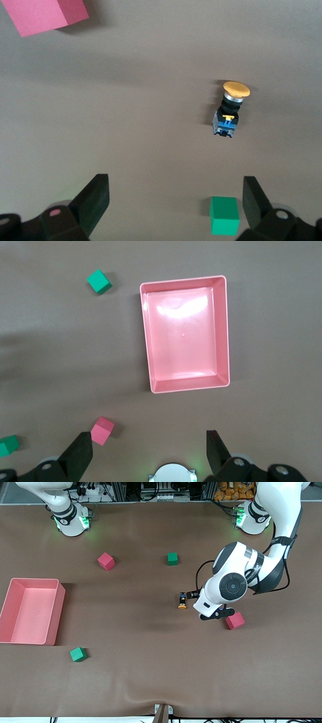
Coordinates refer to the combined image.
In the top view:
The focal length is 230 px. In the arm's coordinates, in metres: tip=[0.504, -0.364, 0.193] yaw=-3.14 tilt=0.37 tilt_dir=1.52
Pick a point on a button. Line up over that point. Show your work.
Button: at (229, 111)
Where the gripper would land: (185, 84)
Gap right in the picture ≈ 0.063 m
Gap up in the picture ≈ -0.031 m
Picture right, in the arm's axes = (cos(yaw), sin(yaw)) = (cos(-3.14), sin(-3.14)) = (-1.000, -0.002)
Picture up, in the arm's axes = (-sin(yaw), cos(yaw)) = (0.002, -1.000)
Move = gap right * picture right + gap up * picture up = 0.063 * (-1.000, -0.002) + (-0.031) * (0.002, -1.000) = (-0.063, 0.031) m
Target = tip + move = (0.504, -0.364) + (-0.063, 0.031) = (0.441, -0.333) m
Length of the move = sqrt((-0.063)^2 + 0.031^2) = 0.070 m
Lined up already (within 0.02 m)? 0.070 >= 0.02, so no
